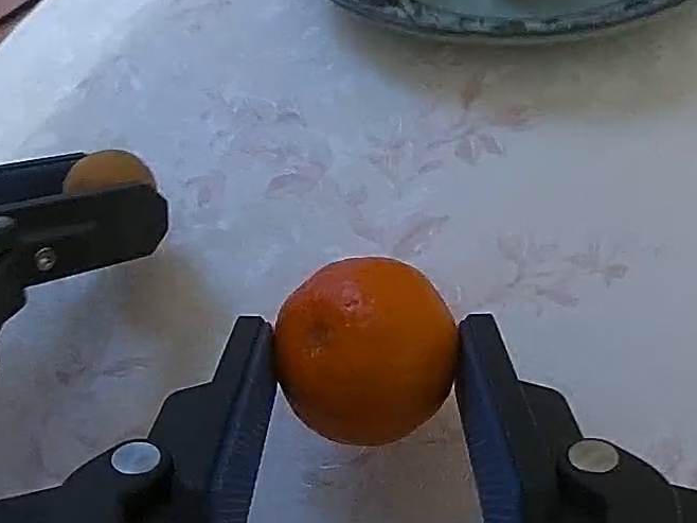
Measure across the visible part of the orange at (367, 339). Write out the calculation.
Physical size ≈ 3.4 cm
Edge pixels: (367, 257), (367, 447)
Size in pixels = 447 - 257 = 190 px
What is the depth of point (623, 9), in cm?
19.0
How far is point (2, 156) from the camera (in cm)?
23.5
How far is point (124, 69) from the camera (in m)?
0.249
